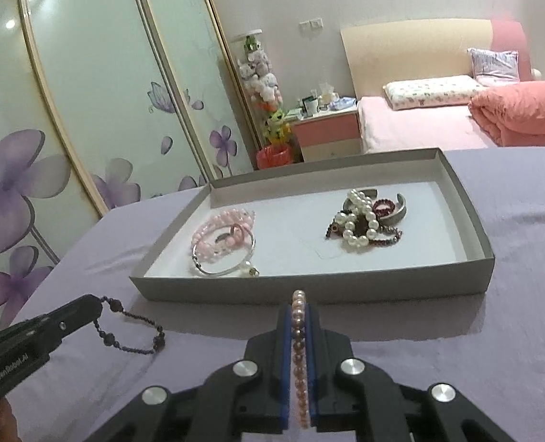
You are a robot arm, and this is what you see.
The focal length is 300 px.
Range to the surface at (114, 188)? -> The depth is 105.6 cm.
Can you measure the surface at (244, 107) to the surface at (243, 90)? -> About 16.4 cm apart.
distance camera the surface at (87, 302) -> Its depth is about 17.3 cm.
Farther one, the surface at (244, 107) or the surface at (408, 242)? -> The farther one is the surface at (244, 107).
